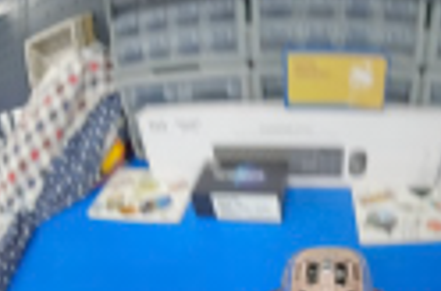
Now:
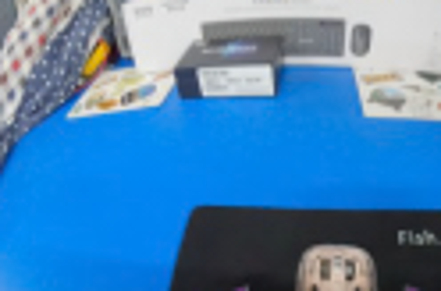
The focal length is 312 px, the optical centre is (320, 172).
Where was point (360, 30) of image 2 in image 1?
[357, 156]
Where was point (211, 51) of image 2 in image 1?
[223, 176]
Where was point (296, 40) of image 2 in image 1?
[300, 164]
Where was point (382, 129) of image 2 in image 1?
[375, 255]
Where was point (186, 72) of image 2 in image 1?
[201, 196]
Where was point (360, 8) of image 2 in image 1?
[357, 136]
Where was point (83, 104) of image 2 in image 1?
[103, 204]
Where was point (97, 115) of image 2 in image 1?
[118, 220]
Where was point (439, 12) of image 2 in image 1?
[429, 133]
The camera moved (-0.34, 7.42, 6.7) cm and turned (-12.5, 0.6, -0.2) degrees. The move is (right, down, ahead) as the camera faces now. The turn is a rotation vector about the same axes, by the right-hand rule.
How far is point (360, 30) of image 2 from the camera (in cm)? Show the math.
Match in image 1: (357, 156)
Lens distortion: too large to triangulate
Depth ≈ 43.3 cm
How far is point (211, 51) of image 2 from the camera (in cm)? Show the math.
Match in image 1: (223, 176)
Lens distortion: too large to triangulate
Depth ≈ 40.7 cm
